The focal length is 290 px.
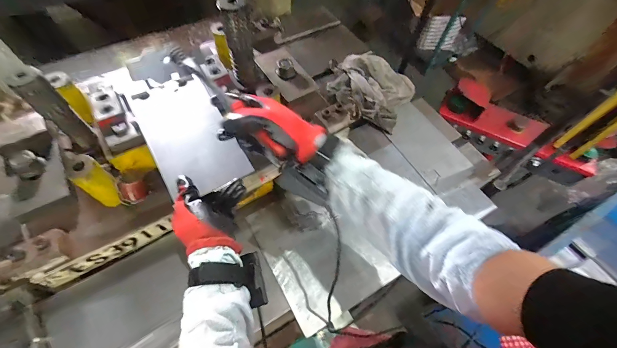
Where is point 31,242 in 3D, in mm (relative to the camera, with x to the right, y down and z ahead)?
(-389, 97, 407)

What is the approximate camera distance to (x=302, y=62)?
2.954 ft

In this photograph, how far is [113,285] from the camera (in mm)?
453

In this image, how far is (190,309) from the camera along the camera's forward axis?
0.318 meters

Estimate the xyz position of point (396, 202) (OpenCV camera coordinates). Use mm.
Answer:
(105, 33, 345)

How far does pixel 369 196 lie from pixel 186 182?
0.819ft

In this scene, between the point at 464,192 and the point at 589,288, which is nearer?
the point at 589,288

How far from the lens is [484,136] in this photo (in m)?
1.149

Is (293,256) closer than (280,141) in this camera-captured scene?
No

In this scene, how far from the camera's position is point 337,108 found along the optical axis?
0.557 metres

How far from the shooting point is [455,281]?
0.958 ft

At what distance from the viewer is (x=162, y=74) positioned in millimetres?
411

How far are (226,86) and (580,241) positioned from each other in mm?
1680

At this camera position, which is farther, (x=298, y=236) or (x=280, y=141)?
(x=298, y=236)

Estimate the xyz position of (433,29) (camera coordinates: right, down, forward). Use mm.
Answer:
(873, -1005, 2014)

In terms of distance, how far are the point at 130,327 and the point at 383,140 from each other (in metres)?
0.652

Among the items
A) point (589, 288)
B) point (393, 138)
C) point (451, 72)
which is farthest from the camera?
point (451, 72)

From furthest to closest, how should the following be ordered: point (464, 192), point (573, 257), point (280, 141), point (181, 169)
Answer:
point (573, 257) → point (464, 192) → point (181, 169) → point (280, 141)

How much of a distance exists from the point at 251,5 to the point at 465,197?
2.771 ft

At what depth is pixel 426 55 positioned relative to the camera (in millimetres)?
2235

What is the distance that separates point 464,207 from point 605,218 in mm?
1101

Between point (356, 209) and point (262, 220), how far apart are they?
282mm

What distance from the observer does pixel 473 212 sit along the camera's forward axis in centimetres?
66.5
